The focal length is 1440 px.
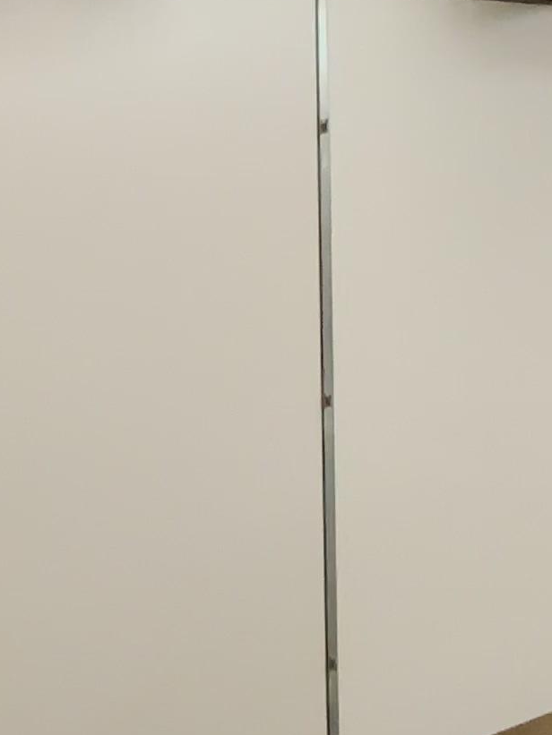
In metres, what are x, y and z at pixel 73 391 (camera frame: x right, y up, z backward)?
(-0.40, -0.05, -2.86)

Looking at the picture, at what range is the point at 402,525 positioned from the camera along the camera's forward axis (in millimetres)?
3344

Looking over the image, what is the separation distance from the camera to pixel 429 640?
135 inches

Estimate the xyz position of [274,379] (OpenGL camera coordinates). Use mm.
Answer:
(-2, -24, -3103)

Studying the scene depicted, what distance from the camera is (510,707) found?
365 cm

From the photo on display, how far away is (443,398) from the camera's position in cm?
338

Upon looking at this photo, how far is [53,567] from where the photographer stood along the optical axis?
288cm

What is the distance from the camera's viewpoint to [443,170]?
331 cm

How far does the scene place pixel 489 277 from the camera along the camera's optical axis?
136 inches

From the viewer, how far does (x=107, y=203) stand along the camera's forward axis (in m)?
2.85

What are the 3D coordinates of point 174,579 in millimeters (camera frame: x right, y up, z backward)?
(-213, -445, -3024)

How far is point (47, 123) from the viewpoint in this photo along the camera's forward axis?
276 cm
